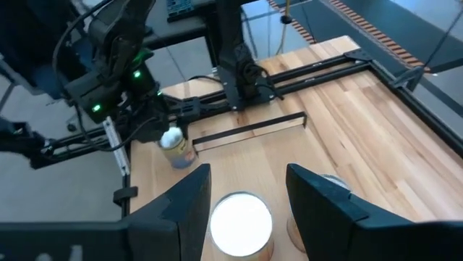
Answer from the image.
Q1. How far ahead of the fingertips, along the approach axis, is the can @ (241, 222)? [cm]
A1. Around 10.6 cm to go.

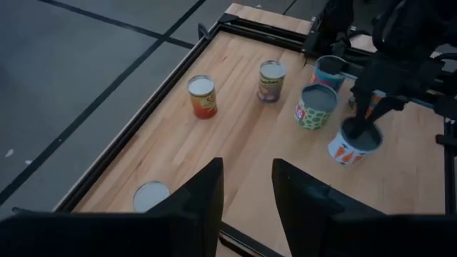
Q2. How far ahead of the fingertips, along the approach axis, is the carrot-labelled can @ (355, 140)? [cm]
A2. Around 23.4 cm to go.

